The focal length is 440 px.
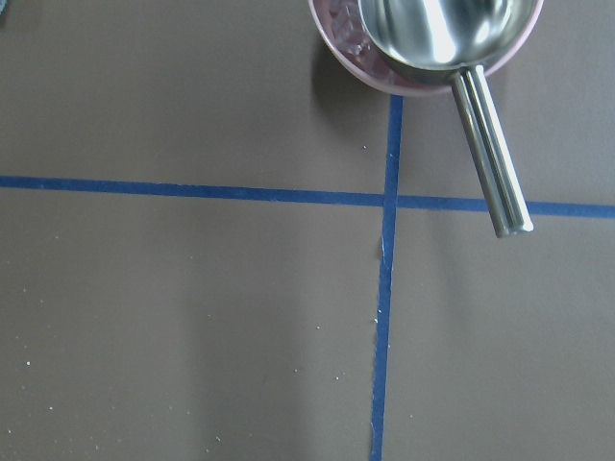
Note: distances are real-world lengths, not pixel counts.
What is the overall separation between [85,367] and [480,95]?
0.36 m

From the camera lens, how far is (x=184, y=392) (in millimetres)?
368

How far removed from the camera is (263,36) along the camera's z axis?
0.36 m

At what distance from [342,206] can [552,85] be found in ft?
0.61

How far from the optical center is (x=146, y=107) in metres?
0.36

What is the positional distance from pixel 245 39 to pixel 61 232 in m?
0.22

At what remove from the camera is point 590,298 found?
0.34 m

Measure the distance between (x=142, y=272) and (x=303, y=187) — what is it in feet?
0.49

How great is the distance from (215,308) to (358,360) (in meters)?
0.12

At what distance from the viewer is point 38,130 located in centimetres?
37.1

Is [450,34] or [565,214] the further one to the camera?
[565,214]

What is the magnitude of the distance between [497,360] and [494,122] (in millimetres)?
199

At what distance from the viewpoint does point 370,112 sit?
1.154 ft

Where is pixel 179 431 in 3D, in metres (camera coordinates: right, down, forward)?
(-0.107, 0.168, 0.369)

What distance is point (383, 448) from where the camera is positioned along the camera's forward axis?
357mm

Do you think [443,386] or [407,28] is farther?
[443,386]

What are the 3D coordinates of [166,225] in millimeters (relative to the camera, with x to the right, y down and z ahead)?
(-117, -3, 365)

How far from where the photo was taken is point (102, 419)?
373 millimetres

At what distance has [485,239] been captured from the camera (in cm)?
34.8

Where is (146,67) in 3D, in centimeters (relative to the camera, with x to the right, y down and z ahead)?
(-13.3, -13.2, 36.4)
